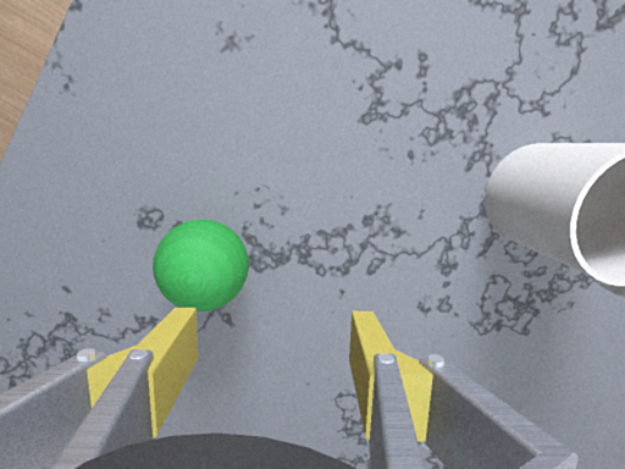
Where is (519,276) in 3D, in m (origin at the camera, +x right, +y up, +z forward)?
(0.179, -0.036, 0.316)

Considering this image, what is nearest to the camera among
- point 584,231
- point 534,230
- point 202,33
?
point 534,230

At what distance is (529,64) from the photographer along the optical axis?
27.4 cm

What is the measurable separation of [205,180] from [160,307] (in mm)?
116

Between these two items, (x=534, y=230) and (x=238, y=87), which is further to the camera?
(x=238, y=87)

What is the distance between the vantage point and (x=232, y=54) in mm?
264

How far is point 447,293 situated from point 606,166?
0.154m

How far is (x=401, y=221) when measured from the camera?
300 mm

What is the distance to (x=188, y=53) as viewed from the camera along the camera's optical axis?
0.263 meters

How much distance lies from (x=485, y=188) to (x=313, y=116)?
0.150 meters

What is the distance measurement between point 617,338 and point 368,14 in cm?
35.6

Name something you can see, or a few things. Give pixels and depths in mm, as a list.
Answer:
- mug [551,200]: 221 mm
- ball [200,265]: 235 mm

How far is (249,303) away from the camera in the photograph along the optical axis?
12.26 inches

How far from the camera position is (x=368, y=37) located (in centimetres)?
26.5

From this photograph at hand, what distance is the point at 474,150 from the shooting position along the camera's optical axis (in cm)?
28.8

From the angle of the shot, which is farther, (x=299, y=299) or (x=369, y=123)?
(x=299, y=299)

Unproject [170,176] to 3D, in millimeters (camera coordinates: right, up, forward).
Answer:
(-110, 45, 283)

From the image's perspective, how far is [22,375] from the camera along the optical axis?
31.9 centimetres
